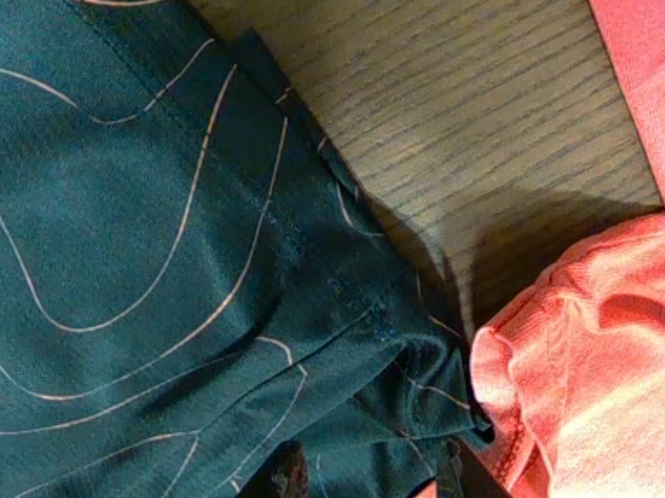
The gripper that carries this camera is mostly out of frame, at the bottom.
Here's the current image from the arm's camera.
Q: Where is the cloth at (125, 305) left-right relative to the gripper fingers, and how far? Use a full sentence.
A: The left/right gap between the gripper fingers and the cloth at (125, 305) measures 2.6 in to the left.
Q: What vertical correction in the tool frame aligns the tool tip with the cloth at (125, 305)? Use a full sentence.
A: The gripper-frame vertical offset from the gripper line to the cloth at (125, 305) comes out to 0.1 in up.
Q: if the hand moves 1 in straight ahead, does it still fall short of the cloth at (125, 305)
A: Yes.
